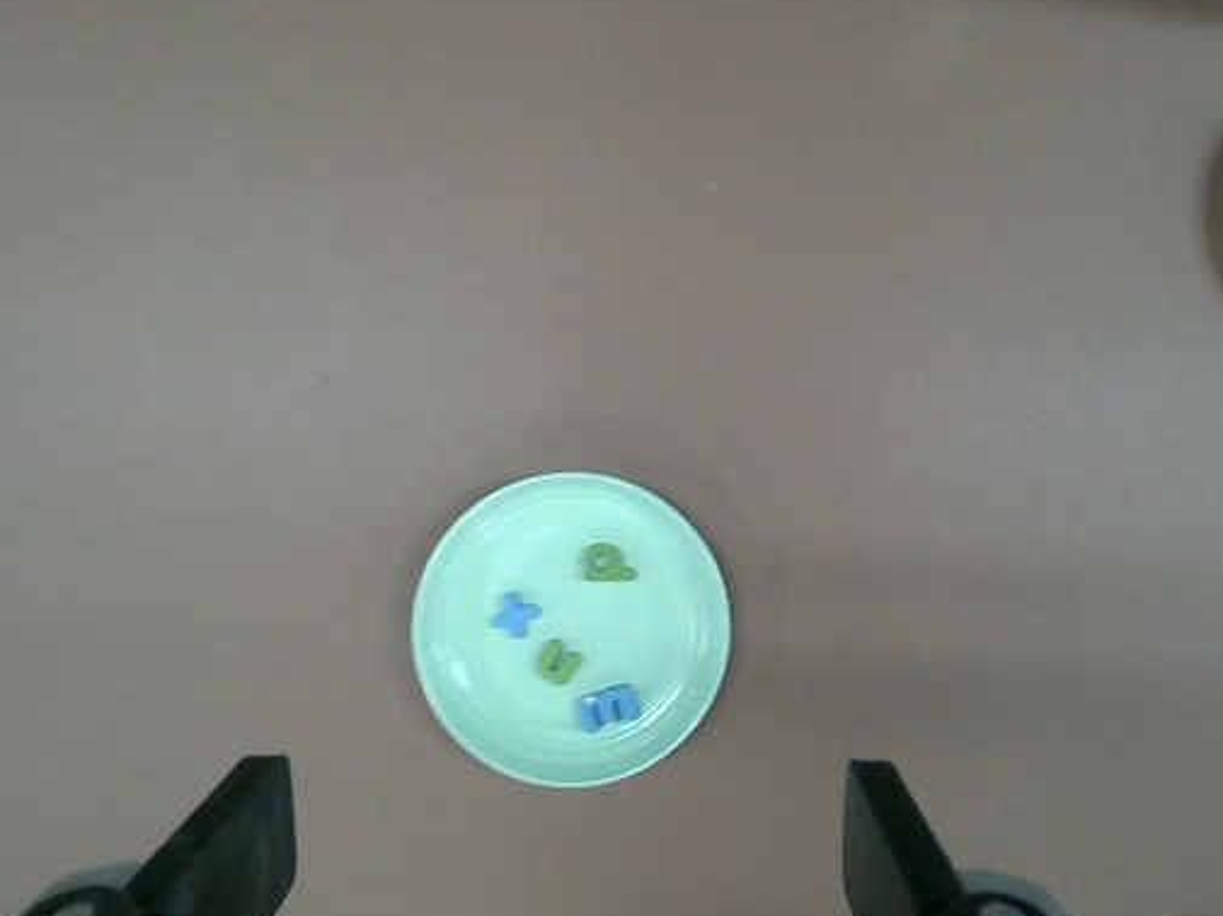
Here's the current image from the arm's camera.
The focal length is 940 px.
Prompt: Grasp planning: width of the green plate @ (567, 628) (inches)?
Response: around 7.9 in

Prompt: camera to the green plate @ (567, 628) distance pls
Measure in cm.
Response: around 61.5 cm

